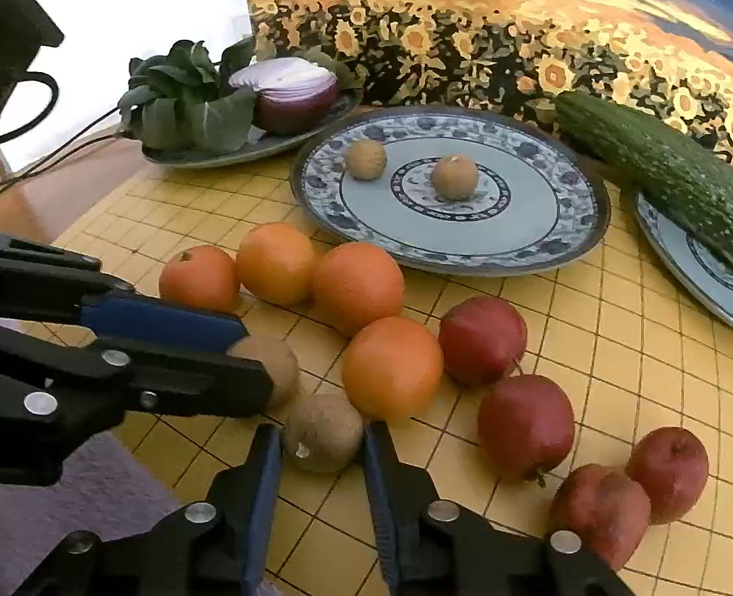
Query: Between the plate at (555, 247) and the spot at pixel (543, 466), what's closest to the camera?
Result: The spot at pixel (543, 466)
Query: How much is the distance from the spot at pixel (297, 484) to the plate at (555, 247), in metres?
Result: 0.148 m
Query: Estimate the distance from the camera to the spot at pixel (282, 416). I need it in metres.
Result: 0.134 m
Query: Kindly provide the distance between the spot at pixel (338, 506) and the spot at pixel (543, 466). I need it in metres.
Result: 0.063 m
